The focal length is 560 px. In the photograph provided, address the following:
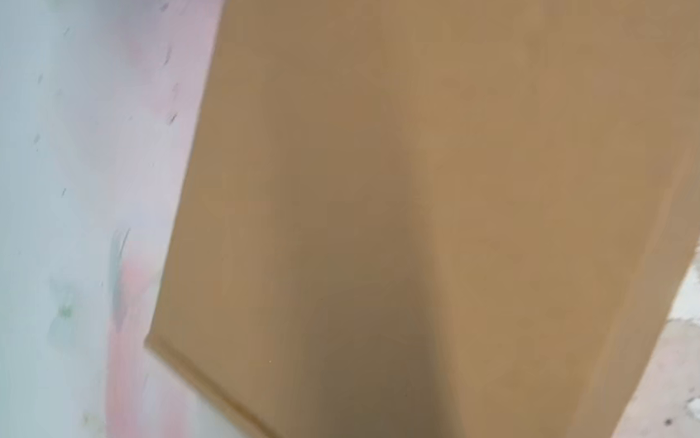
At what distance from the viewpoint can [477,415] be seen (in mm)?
131

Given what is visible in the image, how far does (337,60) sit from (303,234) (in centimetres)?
4.8

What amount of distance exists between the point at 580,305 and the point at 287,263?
9.0 cm

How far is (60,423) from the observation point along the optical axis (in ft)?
1.175

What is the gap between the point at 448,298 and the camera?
13.9 cm

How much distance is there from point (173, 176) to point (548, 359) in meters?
0.227

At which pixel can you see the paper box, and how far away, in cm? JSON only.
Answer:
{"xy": [429, 223], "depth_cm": 14.4}

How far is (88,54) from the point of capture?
0.351m

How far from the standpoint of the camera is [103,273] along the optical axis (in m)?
0.335

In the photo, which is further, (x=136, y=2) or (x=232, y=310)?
(x=136, y=2)

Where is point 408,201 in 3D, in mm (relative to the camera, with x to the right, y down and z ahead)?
(16, -3, 149)

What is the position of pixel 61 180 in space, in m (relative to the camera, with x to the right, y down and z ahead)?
(-0.178, -0.020, 0.365)

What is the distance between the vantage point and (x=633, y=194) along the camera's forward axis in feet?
0.379

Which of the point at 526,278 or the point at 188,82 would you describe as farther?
the point at 188,82

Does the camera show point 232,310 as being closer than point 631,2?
No

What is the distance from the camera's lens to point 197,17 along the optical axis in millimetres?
291

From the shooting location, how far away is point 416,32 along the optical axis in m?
0.152

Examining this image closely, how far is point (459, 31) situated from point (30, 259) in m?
0.348
